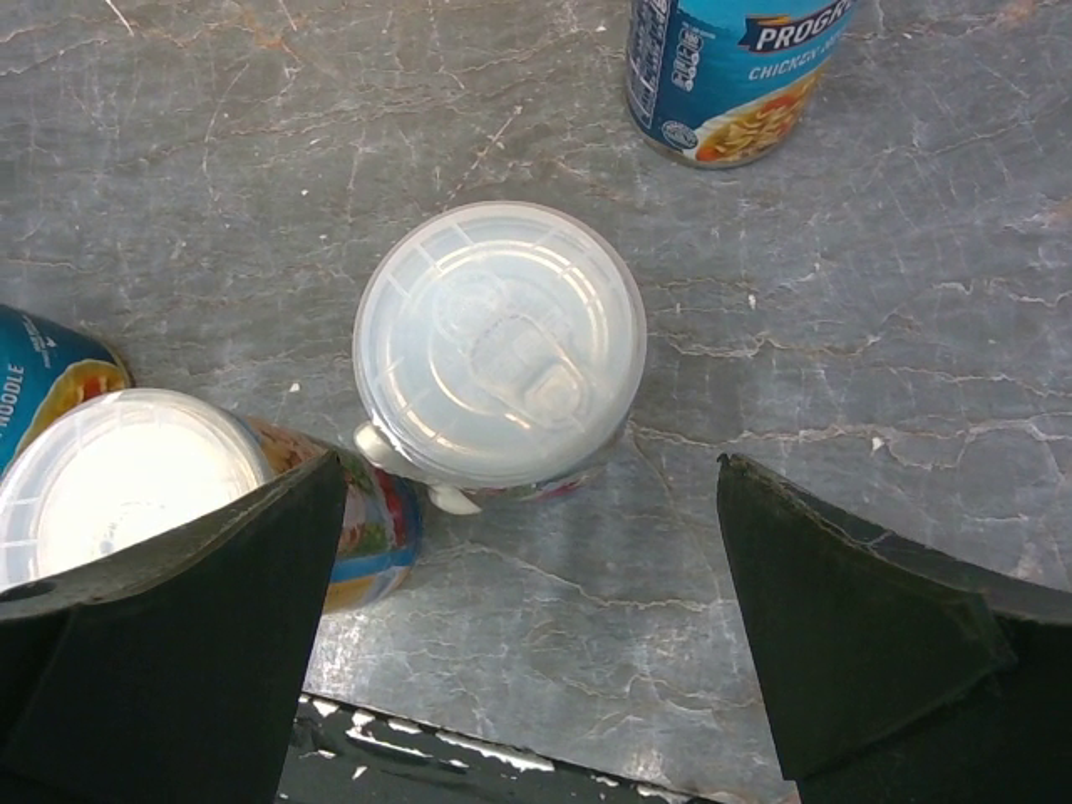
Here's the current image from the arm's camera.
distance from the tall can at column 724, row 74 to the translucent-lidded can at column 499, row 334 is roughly 160 mm
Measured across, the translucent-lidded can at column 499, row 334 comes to 65 mm.
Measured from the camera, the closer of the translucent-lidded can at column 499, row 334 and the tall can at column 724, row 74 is the translucent-lidded can.
